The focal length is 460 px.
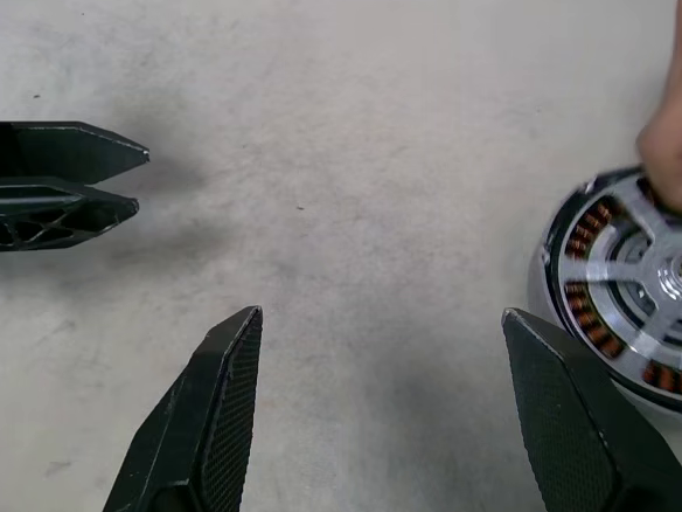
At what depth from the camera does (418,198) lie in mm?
204

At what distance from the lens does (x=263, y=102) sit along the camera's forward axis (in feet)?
0.819

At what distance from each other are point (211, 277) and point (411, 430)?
0.102 meters

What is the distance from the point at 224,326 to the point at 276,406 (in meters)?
0.082

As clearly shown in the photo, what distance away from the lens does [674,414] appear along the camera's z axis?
13.1 centimetres

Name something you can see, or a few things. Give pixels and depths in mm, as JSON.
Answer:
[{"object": "spoked rotor", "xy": [653, 268], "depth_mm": 145}]

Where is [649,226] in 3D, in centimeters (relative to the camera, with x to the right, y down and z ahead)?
(10.0, -1.0, 15.0)

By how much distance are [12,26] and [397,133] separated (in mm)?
288

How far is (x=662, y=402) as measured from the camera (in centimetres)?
13.2

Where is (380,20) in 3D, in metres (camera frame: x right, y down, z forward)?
(0.023, -0.140, 0.274)

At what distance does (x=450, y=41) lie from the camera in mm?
257

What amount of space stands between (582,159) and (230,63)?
196 millimetres

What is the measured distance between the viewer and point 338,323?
178 mm

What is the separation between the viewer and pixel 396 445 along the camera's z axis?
0.501 ft

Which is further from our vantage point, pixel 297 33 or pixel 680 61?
pixel 297 33

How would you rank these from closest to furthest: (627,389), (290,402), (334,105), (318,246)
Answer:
(627,389)
(290,402)
(318,246)
(334,105)

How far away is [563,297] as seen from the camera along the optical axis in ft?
0.483
